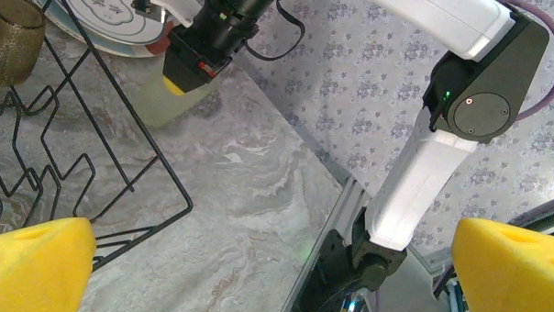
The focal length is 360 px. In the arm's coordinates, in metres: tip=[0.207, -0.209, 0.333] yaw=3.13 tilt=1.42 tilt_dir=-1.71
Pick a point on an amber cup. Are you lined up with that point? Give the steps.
Amber cup: at (2, 39)
Spot straight below the gripper: below the image
Offset right in the image ~ -0.161 m
Offset up in the image ~ 0.261 m
Image right, in the arm's axes = (cos(yaw), sin(yaw)) = (cos(3.13), sin(3.13)) = (-1.000, 0.012)
Image up, in the arm's axes = (-sin(yaw), cos(yaw)) = (-0.012, -1.000)
Move = offset right * image right + offset up * image up = -0.161 * (-1.000, 0.012) + 0.261 * (-0.012, -1.000) = (0.158, -0.263) m
Target = tip + move = (0.207, -0.209) + (0.158, -0.263) = (0.365, -0.472) m
Length of the move = sqrt(0.158**2 + (-0.263)**2) = 0.307 m
Lined up (within 0.02 m)? 0.307 >= 0.02, so no
